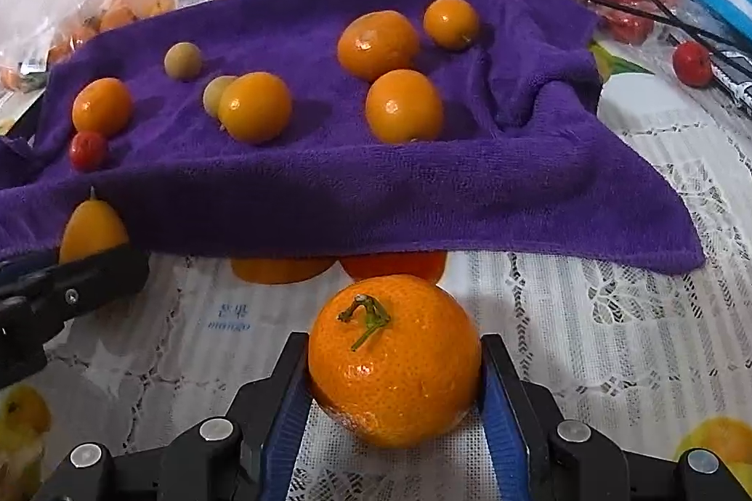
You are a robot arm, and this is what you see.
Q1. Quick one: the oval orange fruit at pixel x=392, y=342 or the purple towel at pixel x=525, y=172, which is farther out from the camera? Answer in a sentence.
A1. In terms of distance to the camera, between the purple towel at pixel x=525, y=172 and the oval orange fruit at pixel x=392, y=342 the larger belongs to the purple towel.

